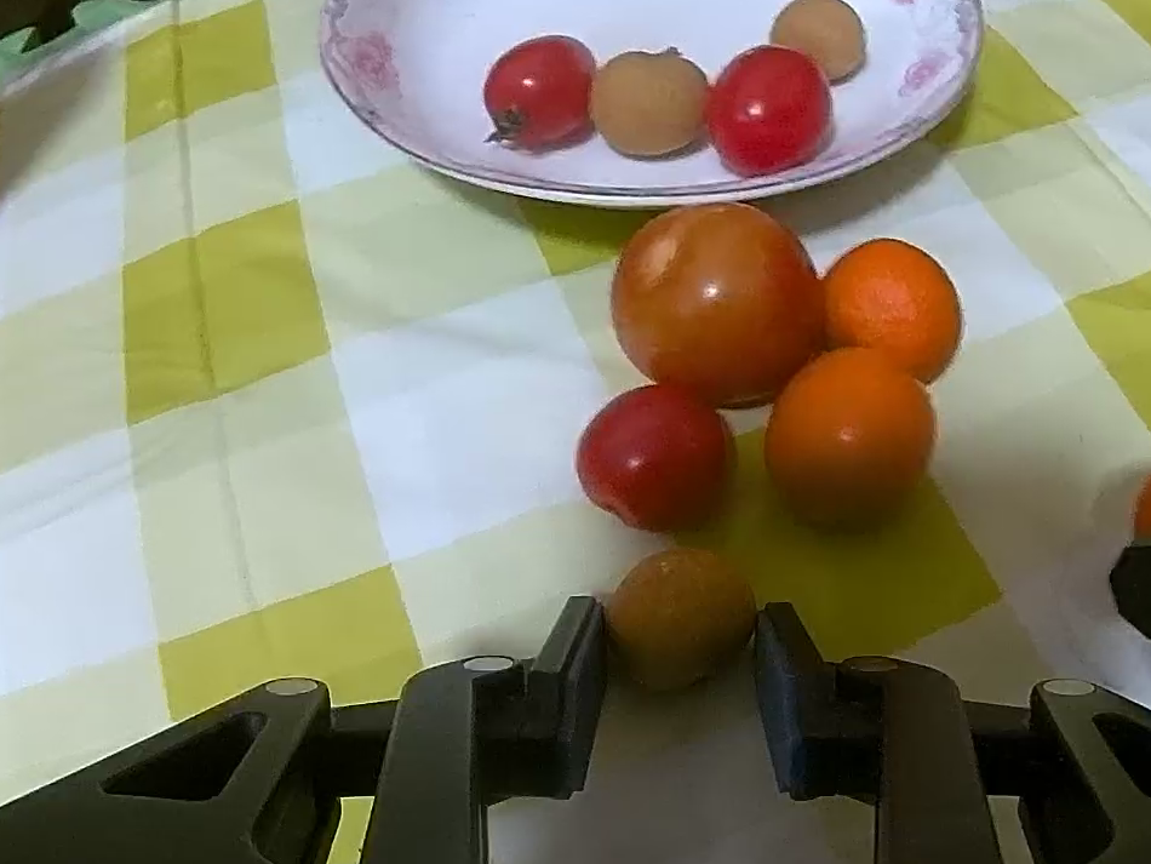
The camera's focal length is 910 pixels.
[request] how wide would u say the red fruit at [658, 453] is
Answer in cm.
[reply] About 3 centimetres.
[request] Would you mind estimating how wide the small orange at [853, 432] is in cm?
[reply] About 3 centimetres.
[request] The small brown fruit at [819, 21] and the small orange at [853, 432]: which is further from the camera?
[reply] The small brown fruit.
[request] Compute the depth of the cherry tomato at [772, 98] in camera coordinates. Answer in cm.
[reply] About 20 centimetres.
